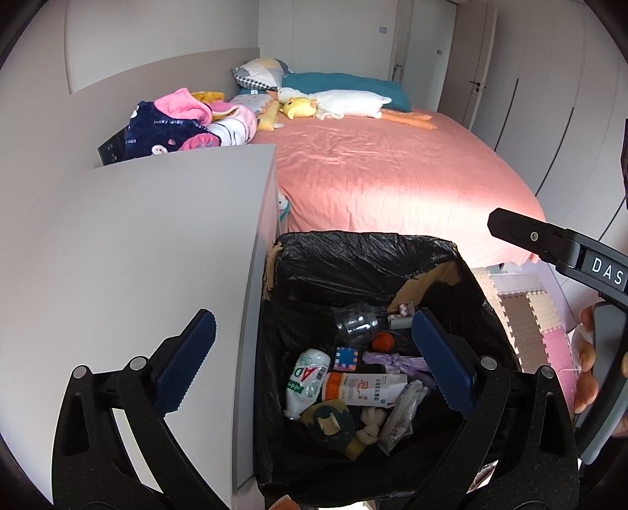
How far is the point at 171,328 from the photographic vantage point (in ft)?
0.59

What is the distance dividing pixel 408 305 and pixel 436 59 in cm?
445.6

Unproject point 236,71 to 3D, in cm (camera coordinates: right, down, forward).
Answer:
(-58.1, -131.1, 135.1)

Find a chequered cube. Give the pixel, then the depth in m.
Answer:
[345,359], 0.416 m

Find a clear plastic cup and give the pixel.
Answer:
(357,322)

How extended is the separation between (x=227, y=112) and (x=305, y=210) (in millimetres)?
474

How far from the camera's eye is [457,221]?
36.17 inches

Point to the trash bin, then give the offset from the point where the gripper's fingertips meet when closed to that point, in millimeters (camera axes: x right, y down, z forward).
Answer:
[463, 275], offset (247, 7, 218)

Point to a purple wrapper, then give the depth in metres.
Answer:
[393, 361], 0.405 metres

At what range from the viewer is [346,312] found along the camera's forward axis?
1.491 ft

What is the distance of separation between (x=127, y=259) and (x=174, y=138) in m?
0.43

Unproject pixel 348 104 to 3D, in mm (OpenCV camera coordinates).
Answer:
(214, -944, 1366)

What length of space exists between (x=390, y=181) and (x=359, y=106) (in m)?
0.83

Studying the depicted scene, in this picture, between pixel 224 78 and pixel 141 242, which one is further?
pixel 224 78

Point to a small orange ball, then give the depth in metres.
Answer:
(383, 341), 0.434 metres

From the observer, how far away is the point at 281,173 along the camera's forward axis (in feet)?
2.82

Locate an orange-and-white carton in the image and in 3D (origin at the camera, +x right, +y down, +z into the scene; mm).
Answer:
(365,388), at (87, 242, 367)

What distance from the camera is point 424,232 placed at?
0.95 metres

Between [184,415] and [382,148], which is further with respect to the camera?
[382,148]

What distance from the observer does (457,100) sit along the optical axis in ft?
7.04

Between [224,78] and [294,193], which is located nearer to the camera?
[294,193]

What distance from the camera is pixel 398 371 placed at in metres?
0.40

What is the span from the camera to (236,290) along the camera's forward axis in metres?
0.21
